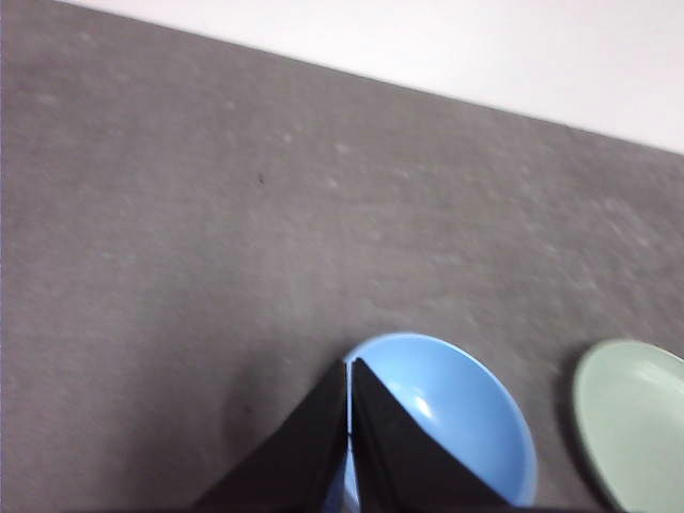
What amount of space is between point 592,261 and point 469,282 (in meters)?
0.191

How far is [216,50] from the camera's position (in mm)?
634

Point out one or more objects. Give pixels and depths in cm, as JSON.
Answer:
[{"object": "blue bowl", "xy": [460, 418], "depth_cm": 35.2}, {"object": "green plate", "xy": [636, 422], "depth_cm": 41.7}]

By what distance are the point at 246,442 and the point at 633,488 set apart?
0.292 m

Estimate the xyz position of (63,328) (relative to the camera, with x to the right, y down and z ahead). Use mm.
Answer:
(-191, 48, 325)

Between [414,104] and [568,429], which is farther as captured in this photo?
[414,104]

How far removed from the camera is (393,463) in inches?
3.00

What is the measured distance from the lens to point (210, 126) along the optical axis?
520mm

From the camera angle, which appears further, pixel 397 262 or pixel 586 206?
pixel 586 206

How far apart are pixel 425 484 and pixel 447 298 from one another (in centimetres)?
39.4

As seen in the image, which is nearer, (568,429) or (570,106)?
(568,429)

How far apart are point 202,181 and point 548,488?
1.273 feet

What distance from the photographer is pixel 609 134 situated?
33.30 inches

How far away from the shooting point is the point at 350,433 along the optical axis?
11.4cm

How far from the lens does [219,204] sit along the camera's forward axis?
44.7 centimetres

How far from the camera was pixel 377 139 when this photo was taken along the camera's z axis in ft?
1.999

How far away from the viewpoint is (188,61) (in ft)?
1.949

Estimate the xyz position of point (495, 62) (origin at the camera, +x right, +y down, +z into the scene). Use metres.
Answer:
(0.216, -0.289, 0.724)
